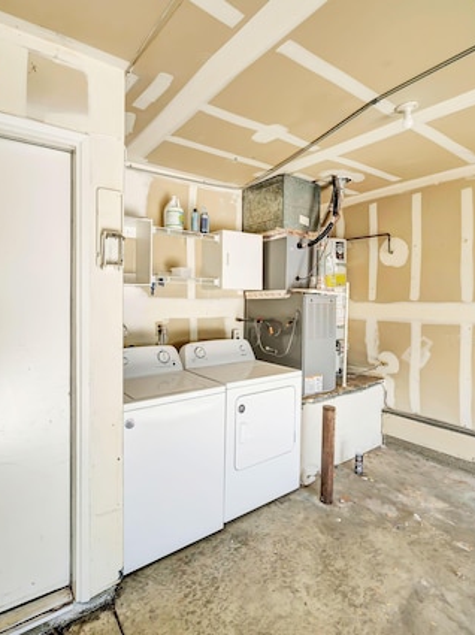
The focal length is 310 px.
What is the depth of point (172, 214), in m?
2.625
